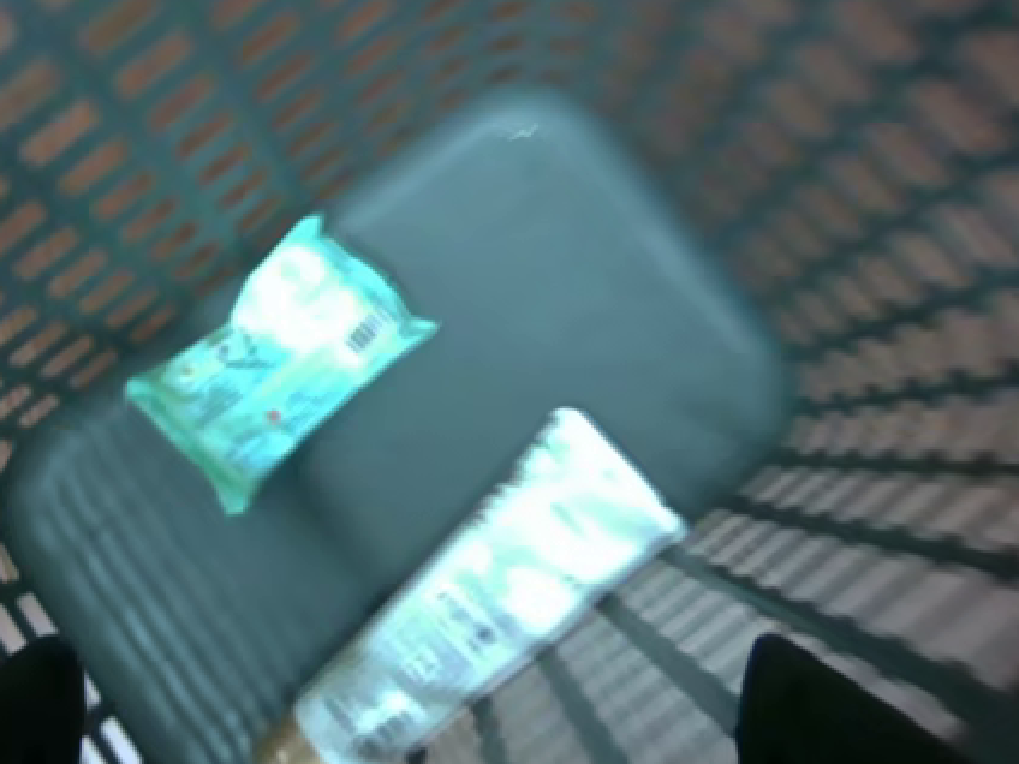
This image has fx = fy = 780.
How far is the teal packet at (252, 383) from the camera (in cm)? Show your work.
Physical span ≈ 12.4 cm
Endpoints: (181, 451), (373, 269)
Span in pixels = √((373 - 181)² + (451 - 269)²) = 265 px
Depth = focal length × physical span / span in pixels = 780 × 12.4 / 265 = 36.5 cm
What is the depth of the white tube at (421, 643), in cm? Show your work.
Physical span ≈ 19.2 cm
Endpoints: (305, 745), (630, 463)
Span in pixels = √((630 - 305)² + (745 - 463)²) = 430 px
Depth = focal length × physical span / span in pixels = 780 × 19.2 / 430 = 34.8 cm
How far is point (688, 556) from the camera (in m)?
0.316
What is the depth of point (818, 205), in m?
0.298
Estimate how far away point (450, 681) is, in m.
0.338
